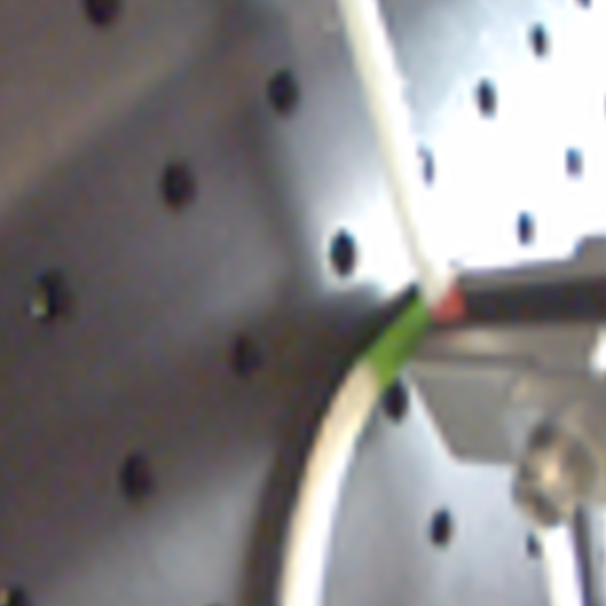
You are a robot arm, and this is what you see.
The depth of the surface at (539, 208) is 7 in.
As the crow flies, the surface at (539, 208) to the surface at (373, 224) is 2 in.
Comparing the surface at (373, 224) and the surface at (3, 287), the more distant object is the surface at (373, 224).
For the surface at (263, 216) versus the surface at (460, 570), the deeper object is the surface at (460, 570).
In this image, the depth of the surface at (208, 405) is roughly 5 in.
